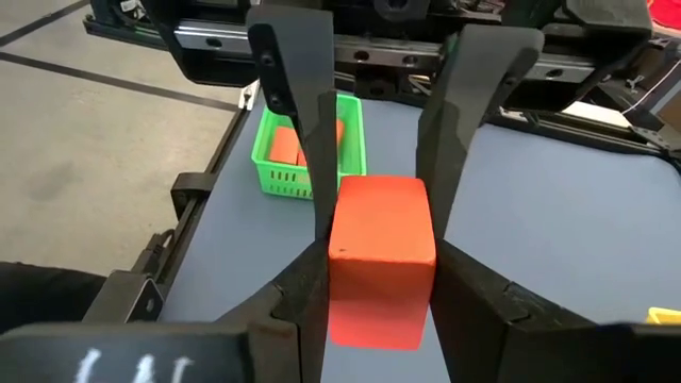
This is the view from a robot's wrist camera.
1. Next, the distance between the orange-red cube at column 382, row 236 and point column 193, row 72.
Roughly 4.6in
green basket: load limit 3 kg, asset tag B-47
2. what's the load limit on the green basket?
3 kg
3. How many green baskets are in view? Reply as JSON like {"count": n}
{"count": 1}
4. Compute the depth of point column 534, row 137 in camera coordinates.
Roughly 22.4in
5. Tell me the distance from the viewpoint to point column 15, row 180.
Roughly 48.8in
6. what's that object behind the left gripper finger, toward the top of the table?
a green plastic basket
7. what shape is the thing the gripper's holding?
rectangular block
